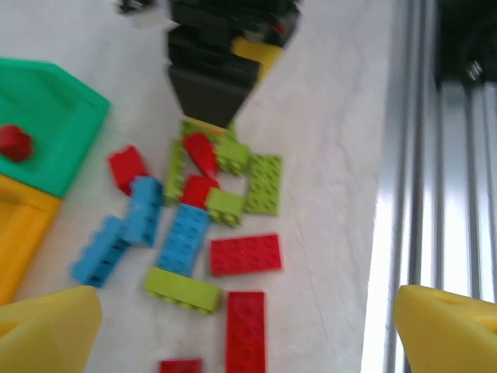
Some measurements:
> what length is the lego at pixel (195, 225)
About 6.1 cm
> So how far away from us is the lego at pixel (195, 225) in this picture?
About 28.6 cm
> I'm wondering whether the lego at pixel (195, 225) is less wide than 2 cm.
No
